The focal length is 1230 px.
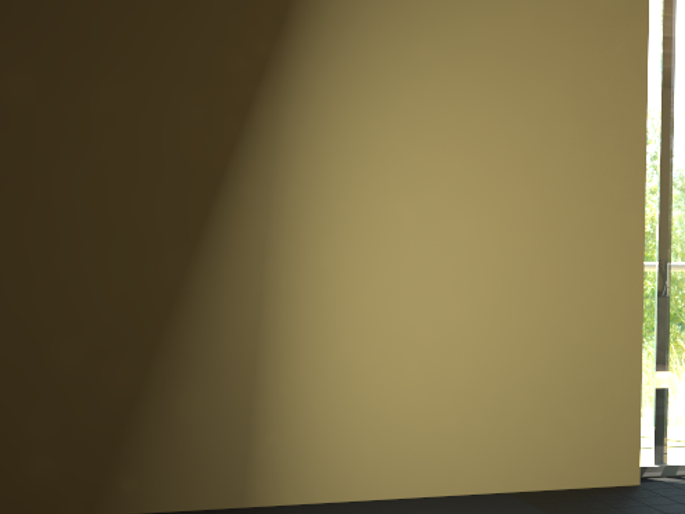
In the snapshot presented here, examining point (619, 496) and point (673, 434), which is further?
point (673, 434)

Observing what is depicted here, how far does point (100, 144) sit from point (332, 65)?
3.19 feet

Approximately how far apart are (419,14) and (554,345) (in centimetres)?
152

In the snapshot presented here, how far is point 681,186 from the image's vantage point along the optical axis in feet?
18.4

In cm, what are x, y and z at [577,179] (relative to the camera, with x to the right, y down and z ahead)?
(103, -34, 531)

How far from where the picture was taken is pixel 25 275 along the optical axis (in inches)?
189

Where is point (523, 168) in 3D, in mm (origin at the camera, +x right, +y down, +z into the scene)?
(780, -382, 5249)

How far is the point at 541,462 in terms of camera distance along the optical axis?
528 centimetres

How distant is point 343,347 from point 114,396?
36.4 inches

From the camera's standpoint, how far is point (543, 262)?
5277 millimetres

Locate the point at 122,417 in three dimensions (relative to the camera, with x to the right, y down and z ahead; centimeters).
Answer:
(-85, 63, 488)

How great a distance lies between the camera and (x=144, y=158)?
4.88 meters

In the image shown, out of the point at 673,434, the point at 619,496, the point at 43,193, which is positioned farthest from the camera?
the point at 673,434

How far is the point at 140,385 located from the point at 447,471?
1328 millimetres

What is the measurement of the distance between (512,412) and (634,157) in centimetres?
125

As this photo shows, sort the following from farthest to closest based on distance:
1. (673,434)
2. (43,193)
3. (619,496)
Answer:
(673,434) → (619,496) → (43,193)

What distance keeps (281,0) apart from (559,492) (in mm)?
2374

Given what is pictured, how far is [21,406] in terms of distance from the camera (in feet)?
15.7

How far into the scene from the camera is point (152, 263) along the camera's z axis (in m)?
4.89

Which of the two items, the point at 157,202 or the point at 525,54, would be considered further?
the point at 525,54

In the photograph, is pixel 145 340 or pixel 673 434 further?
pixel 673 434

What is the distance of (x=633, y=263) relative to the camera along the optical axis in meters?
5.38

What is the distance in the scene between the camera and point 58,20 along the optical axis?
481 cm
